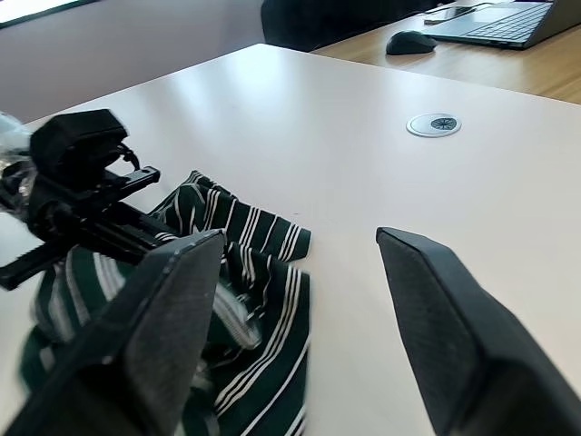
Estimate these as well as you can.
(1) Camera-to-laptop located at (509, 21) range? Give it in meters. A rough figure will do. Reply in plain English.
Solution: Looking through the camera, the laptop located at (509, 21) is about 0.57m away.
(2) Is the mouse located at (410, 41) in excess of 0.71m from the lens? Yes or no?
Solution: No.
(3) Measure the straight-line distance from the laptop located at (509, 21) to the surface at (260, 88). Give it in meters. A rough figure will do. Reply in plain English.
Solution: The surface at (260, 88) lies at a distance from the laptop located at (509, 21) of about 0.55m.
